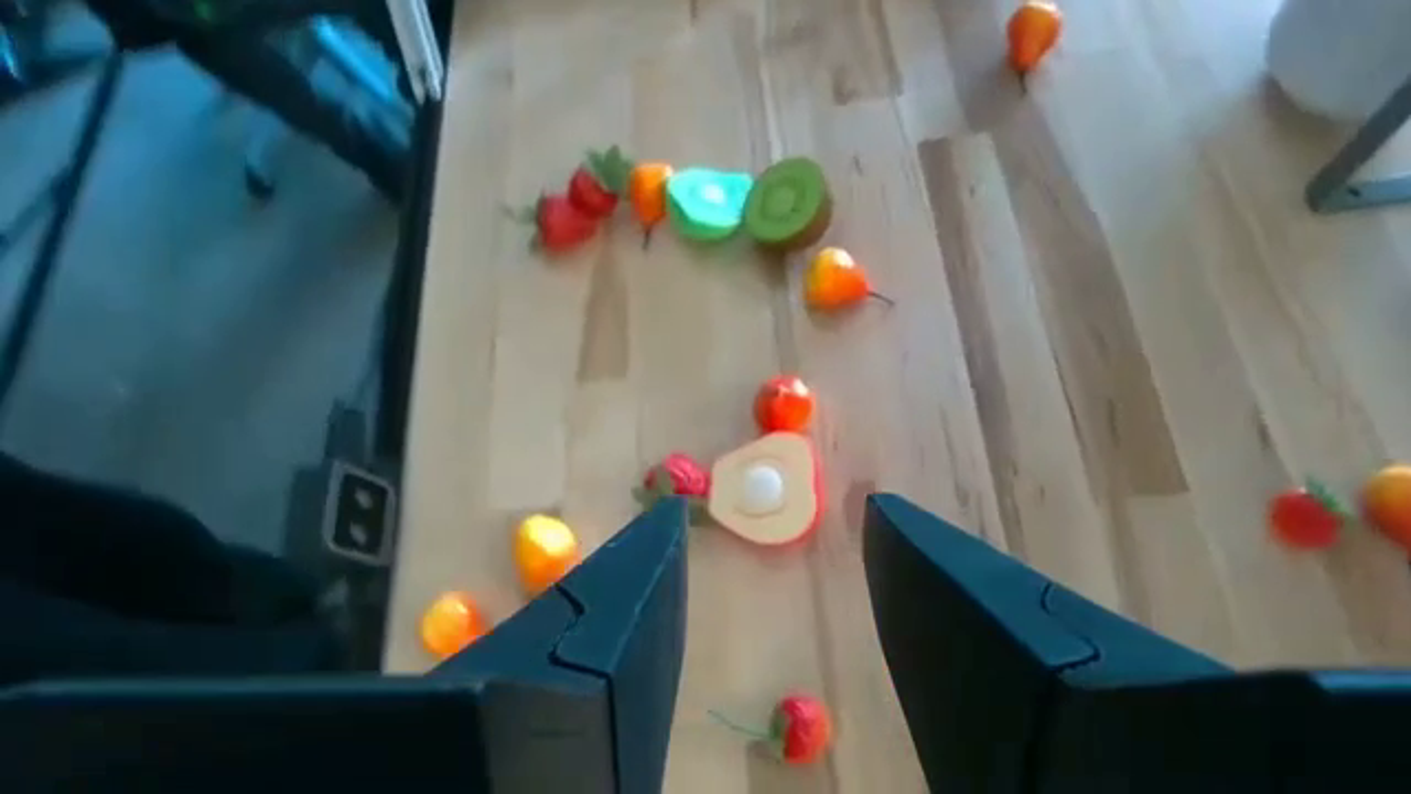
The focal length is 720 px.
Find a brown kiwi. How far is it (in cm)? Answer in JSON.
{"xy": [790, 199], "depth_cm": 38.9}
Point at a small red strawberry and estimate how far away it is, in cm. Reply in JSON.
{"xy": [1306, 510], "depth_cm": 30.9}
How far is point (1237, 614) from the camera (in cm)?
30.9
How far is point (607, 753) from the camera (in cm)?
5.7
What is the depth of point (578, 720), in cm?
4.9
